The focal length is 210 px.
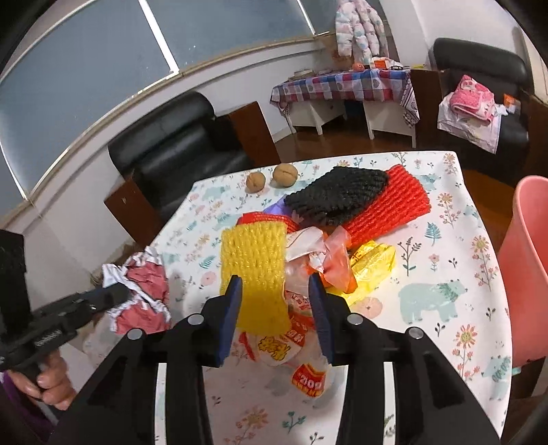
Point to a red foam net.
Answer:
[390, 205]

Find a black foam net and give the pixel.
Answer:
(339,195)

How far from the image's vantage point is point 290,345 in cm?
13.1

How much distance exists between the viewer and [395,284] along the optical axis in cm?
16.1

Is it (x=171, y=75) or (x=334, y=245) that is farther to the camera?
(x=171, y=75)

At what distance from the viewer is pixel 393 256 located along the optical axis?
16.5 cm

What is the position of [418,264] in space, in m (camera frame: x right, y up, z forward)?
(0.136, -0.037, 0.163)

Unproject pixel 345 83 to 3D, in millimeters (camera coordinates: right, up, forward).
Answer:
(487, 980, 1148)

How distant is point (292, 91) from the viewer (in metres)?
1.580

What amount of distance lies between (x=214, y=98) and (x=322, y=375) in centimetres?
187.2

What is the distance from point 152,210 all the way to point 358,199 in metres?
0.962

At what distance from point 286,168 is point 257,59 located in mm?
1841

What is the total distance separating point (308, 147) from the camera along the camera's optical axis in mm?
1671

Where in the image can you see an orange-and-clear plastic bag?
[329,257]

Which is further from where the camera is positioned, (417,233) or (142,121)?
(142,121)

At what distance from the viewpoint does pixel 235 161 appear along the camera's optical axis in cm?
102.3

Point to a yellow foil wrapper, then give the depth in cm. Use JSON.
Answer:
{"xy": [373, 267], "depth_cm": 16.0}

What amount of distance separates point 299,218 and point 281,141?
195.8 centimetres

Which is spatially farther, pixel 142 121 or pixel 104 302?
pixel 142 121

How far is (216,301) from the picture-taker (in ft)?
0.298

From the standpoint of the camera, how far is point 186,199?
0.441 meters

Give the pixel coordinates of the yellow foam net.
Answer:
(253, 270)
